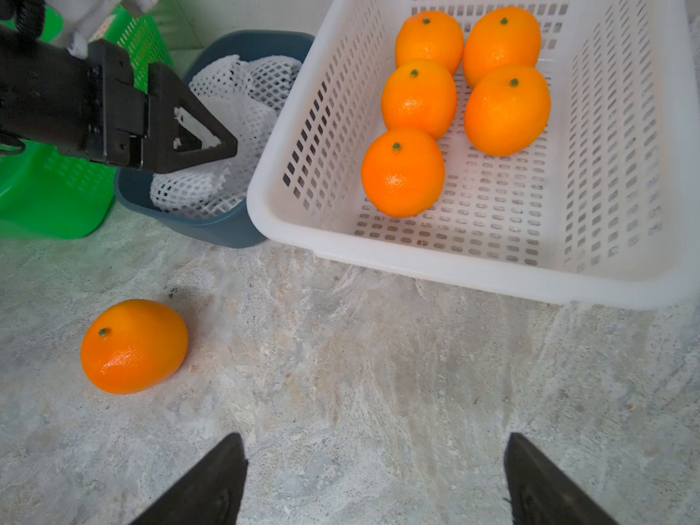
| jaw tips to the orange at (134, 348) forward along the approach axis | 5.0 inches |
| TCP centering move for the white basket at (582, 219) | 6.7 inches to the right, 0.8 inches up |
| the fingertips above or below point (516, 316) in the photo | below |
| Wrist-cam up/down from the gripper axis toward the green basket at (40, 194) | up |
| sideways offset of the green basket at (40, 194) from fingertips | 13.1 inches to the left |
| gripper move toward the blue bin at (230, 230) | 5.2 inches to the left, 0.0 inches up, 8.0 inches forward |
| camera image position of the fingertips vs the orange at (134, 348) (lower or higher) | lower |
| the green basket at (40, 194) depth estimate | 11.6 inches |
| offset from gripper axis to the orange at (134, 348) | 7.6 inches to the left, 2.6 inches down |
